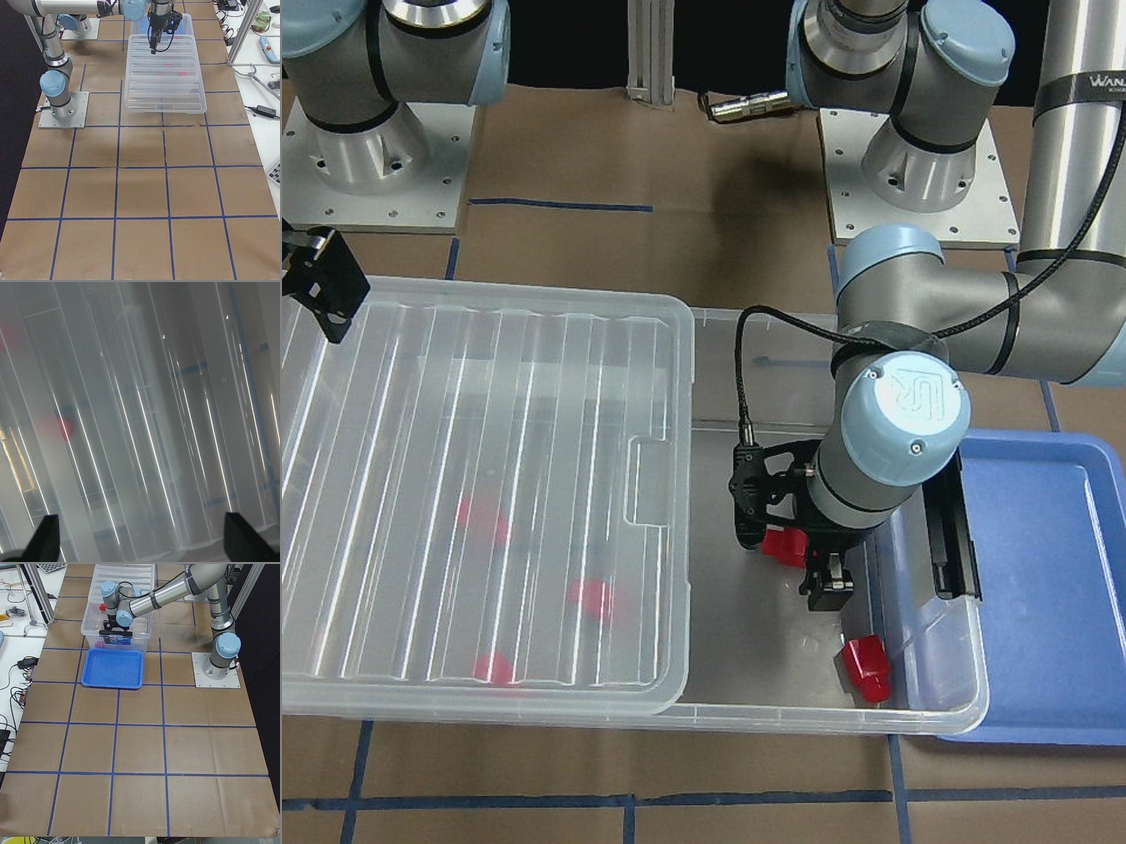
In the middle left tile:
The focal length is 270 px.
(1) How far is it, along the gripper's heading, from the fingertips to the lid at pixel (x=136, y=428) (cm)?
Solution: 30.0cm ahead.
